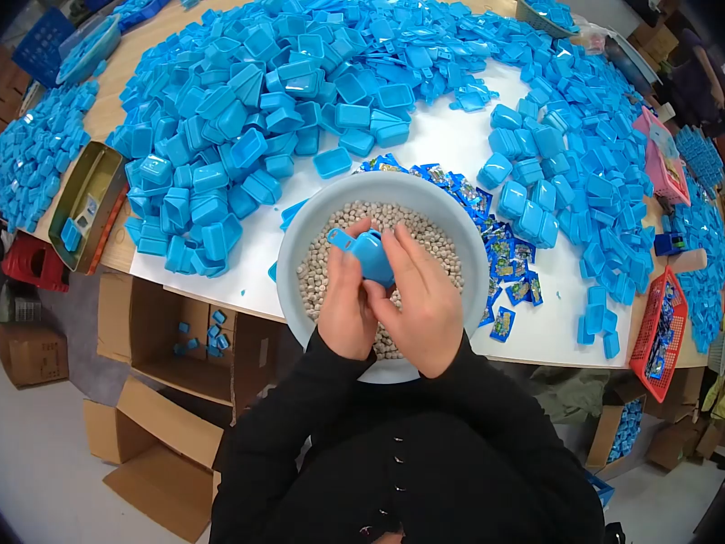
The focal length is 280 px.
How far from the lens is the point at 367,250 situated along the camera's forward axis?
26.4 centimetres

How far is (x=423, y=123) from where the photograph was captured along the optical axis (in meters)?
0.450

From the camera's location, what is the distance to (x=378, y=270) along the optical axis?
0.271 meters

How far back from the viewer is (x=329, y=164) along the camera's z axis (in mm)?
435

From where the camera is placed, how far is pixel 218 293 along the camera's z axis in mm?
409

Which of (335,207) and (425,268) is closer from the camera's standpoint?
(425,268)

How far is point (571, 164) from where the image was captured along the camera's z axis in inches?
16.35

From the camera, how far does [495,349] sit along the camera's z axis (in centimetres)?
41.0

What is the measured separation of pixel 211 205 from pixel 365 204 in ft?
0.752

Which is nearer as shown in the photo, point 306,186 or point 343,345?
point 343,345

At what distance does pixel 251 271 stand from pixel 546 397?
1.123m

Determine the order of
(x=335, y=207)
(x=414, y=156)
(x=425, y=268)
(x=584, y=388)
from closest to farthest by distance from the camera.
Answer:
(x=425, y=268) → (x=335, y=207) → (x=414, y=156) → (x=584, y=388)

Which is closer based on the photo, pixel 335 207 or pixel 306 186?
pixel 335 207

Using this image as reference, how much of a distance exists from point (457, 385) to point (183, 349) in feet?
3.850

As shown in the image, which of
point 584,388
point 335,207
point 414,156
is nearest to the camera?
point 335,207

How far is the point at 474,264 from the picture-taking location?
0.345 metres

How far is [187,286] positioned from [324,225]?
26.0cm

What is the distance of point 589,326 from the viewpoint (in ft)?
1.285

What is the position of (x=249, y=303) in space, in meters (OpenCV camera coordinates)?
(-0.175, 0.048, 0.408)

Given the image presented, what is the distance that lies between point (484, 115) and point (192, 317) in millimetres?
1278

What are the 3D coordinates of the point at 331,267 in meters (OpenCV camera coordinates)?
(-0.030, -0.005, 0.271)

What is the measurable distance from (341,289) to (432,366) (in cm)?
11.5

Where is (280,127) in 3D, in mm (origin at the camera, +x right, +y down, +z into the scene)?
(-125, -223, 376)
